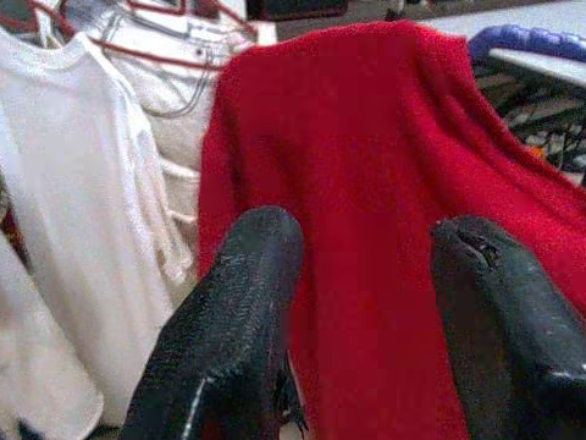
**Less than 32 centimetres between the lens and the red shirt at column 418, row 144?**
Yes

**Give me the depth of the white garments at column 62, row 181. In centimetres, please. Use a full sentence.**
In camera coordinates, the white garments at column 62, row 181 has a depth of 56.8 centimetres.

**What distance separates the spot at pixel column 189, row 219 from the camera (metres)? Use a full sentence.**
Relative to the camera, the spot at pixel column 189, row 219 sits at a depth of 0.530 metres.

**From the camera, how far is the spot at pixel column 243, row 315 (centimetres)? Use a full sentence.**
The spot at pixel column 243, row 315 appears at a camera distance of 6.6 centimetres.

